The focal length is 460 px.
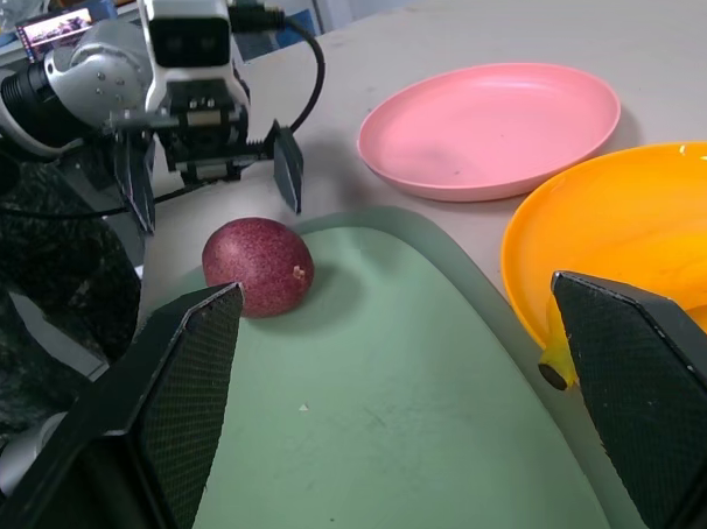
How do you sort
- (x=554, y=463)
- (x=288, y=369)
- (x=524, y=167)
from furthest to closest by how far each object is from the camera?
(x=524, y=167), (x=288, y=369), (x=554, y=463)

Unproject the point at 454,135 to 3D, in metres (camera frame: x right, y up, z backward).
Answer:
(0.084, 0.108, -0.384)

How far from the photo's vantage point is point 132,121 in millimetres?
257

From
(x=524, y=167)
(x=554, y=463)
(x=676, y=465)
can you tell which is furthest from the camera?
(x=524, y=167)

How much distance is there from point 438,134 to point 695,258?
0.232 m

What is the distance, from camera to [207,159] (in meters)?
0.288

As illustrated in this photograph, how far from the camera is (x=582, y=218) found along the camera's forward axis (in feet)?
0.882

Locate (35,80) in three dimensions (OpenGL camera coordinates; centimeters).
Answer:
(-22.6, 13.1, -32.5)

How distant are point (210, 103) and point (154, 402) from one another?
24.3 cm

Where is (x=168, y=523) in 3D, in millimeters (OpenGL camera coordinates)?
(-26, -37, -64)

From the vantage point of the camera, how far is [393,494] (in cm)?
18.7

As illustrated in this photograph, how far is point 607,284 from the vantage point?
86 mm

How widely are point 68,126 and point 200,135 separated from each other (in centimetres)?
14.1

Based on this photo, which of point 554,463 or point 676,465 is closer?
point 676,465

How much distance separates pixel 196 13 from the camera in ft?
0.779

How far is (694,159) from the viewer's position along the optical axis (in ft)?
0.895

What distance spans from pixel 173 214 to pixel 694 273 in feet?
1.244

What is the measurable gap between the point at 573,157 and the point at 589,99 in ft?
0.254

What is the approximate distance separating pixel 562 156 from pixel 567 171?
0.150 ft

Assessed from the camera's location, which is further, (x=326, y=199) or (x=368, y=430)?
(x=326, y=199)

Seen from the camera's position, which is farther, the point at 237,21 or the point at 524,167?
the point at 524,167

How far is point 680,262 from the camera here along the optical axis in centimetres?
20.3

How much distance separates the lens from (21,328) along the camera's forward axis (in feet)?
1.948
